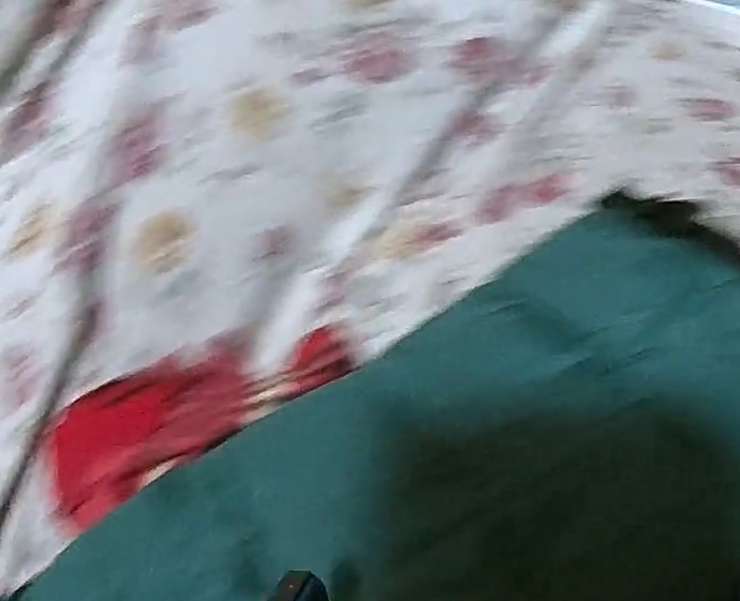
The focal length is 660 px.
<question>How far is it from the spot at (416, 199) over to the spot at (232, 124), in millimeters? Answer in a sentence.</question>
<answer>distance from the spot at (416, 199) to the spot at (232, 124) is roughly 91 millimeters</answer>
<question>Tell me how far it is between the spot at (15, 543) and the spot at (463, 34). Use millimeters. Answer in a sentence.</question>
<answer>The real-world distance between the spot at (15, 543) and the spot at (463, 34) is approximately 314 millimeters.</answer>
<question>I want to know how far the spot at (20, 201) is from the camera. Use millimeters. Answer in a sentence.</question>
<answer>From the viewpoint of this photo, the spot at (20, 201) is 275 millimeters away.</answer>
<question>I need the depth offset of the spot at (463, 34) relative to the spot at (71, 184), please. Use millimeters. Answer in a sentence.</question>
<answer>The difference in camera distance, the spot at (463, 34) minus the spot at (71, 184), is 46 millimeters.</answer>
